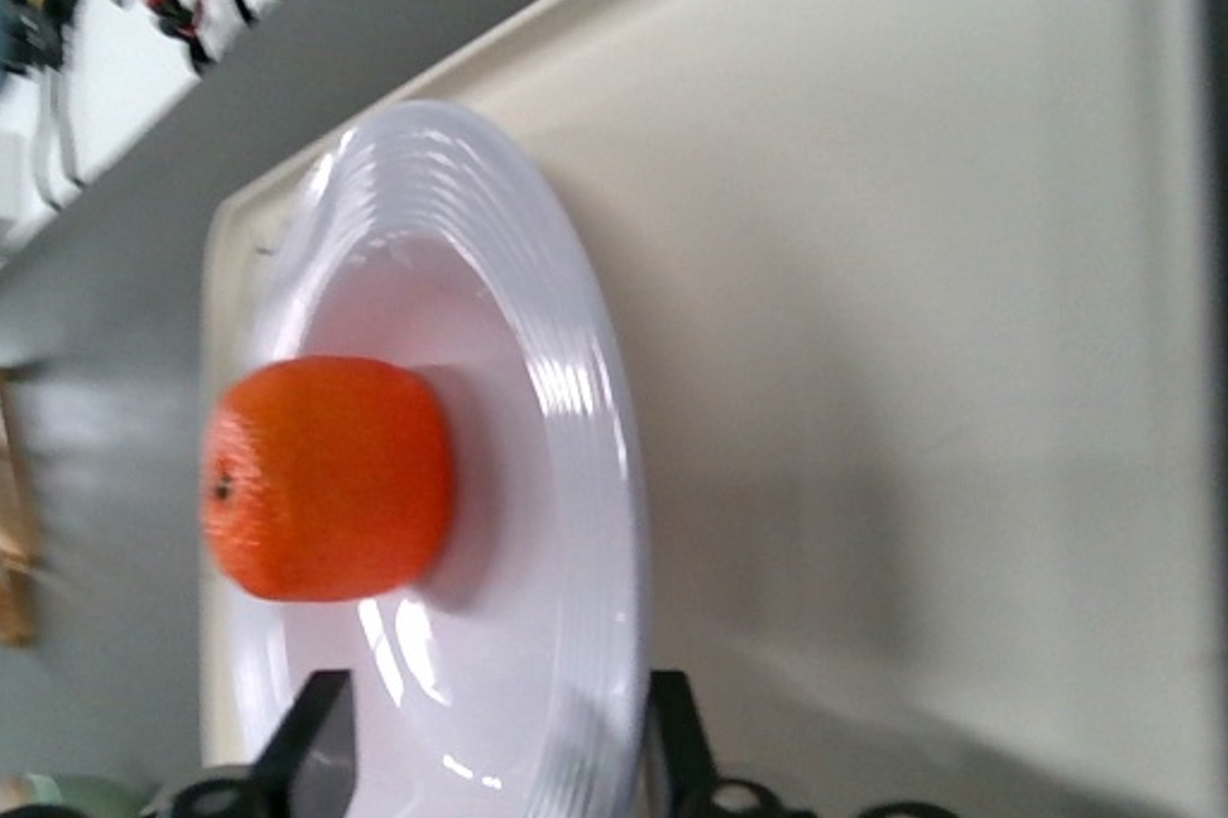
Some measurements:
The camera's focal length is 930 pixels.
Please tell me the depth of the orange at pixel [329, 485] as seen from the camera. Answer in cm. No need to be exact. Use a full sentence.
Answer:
Looking through the camera, the orange at pixel [329, 485] is about 22 centimeters away.
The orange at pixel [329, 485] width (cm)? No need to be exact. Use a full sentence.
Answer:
From the image, the width of the orange at pixel [329, 485] is estimated at 6 centimeters.
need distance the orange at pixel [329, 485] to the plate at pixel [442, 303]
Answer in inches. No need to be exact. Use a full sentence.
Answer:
The distance of the orange at pixel [329, 485] from the plate at pixel [442, 303] is about 2 inches.
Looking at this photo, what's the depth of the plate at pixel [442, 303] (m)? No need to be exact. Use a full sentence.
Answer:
The plate at pixel [442, 303] sits 0.24 meters from the camera.
